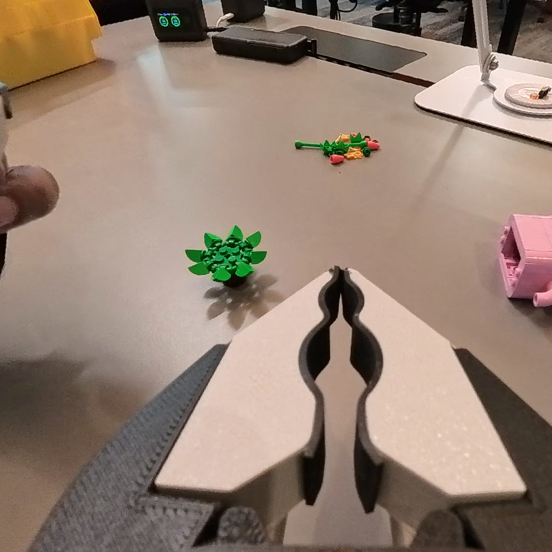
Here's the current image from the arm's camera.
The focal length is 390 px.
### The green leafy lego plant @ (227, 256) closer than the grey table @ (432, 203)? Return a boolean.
true

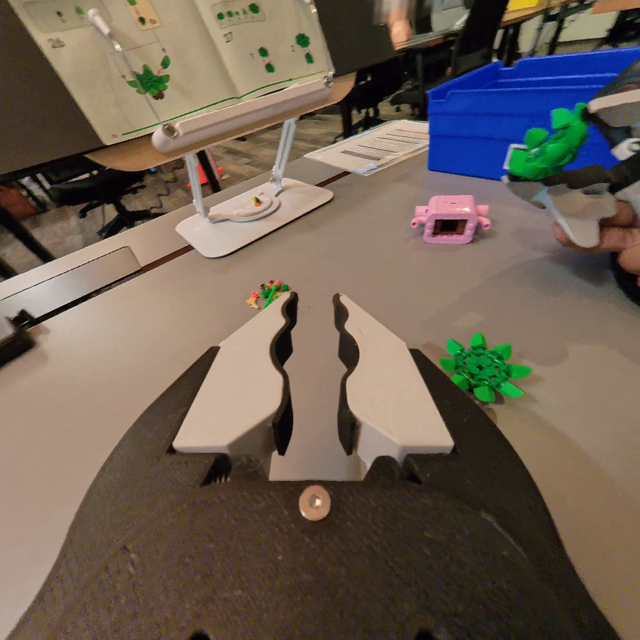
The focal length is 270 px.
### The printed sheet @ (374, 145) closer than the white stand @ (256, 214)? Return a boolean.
false

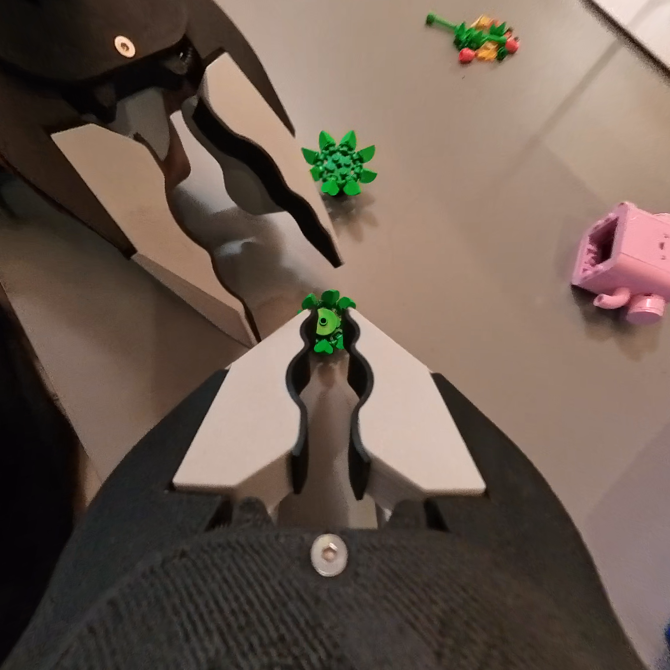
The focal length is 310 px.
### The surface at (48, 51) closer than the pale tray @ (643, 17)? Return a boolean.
true

